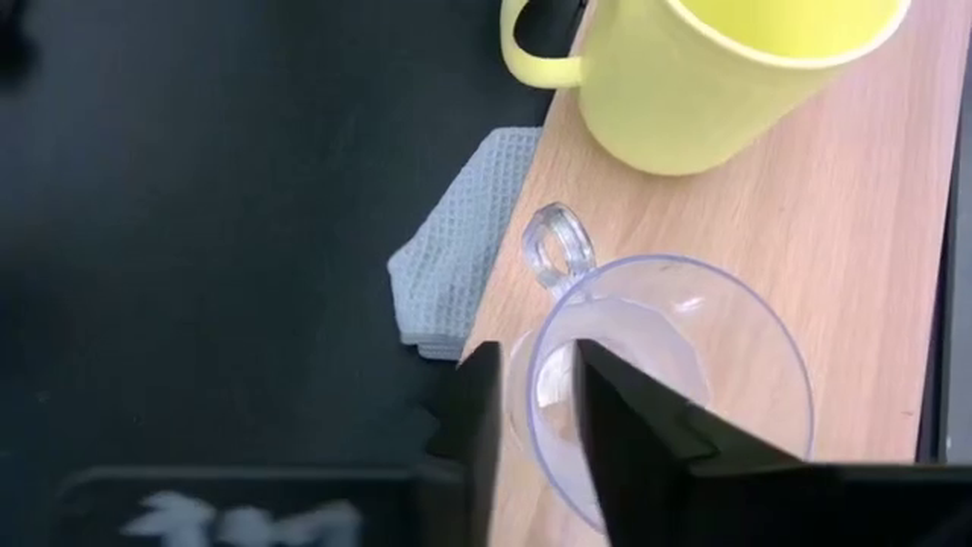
If a tracker's offset is estimated x minus true x (rightward positive), and it put the estimate on the handle @ (544,73) when the truth was the yellow mug @ (693,69), is the offset positive or negative? -> negative
If the handle @ (544,73) shifted slightly left in the frame, would the horizontal distance between the handle @ (544,73) and the yellow mug @ (693,69) shrink? -> no
